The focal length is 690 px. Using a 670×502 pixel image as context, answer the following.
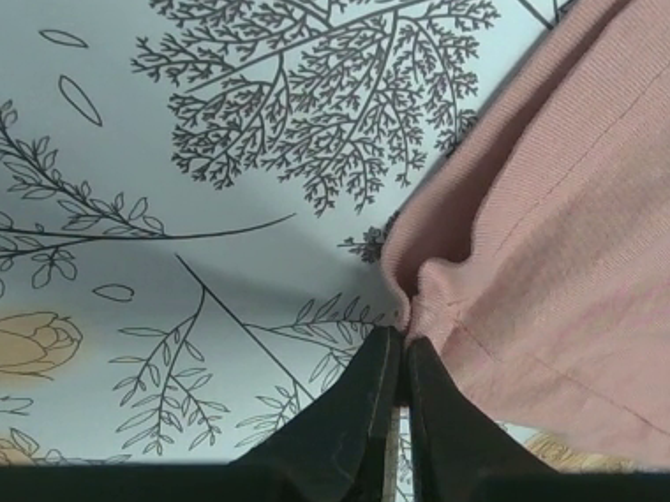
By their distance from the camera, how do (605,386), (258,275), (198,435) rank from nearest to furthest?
1. (258,275)
2. (198,435)
3. (605,386)

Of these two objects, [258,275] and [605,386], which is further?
[605,386]

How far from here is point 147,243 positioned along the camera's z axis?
0.126 m

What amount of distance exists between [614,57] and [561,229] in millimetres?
42

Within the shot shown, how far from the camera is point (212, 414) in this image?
16.2 cm

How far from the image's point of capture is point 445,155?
13.1 cm

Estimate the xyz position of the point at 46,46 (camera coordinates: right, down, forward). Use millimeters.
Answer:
(-39, -28, 99)

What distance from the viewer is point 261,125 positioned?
117 millimetres

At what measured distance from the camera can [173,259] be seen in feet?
0.425

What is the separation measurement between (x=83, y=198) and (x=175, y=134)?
18mm

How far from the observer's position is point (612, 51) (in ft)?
0.411

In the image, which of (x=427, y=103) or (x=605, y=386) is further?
(x=605, y=386)

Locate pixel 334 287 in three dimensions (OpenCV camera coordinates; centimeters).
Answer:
(0.0, 0.8, 14.6)

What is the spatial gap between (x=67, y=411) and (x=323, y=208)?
2.71 inches

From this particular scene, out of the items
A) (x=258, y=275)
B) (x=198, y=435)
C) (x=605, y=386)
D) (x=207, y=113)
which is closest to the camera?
(x=207, y=113)

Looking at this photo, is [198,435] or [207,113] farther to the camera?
[198,435]

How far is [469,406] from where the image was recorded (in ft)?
0.321

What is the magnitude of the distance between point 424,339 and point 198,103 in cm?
6.2

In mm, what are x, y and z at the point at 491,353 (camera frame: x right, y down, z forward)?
(40, 26, 172)

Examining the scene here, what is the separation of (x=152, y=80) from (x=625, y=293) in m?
0.130

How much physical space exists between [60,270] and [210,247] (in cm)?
2.5

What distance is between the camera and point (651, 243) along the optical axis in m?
0.164

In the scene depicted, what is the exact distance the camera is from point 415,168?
131 millimetres
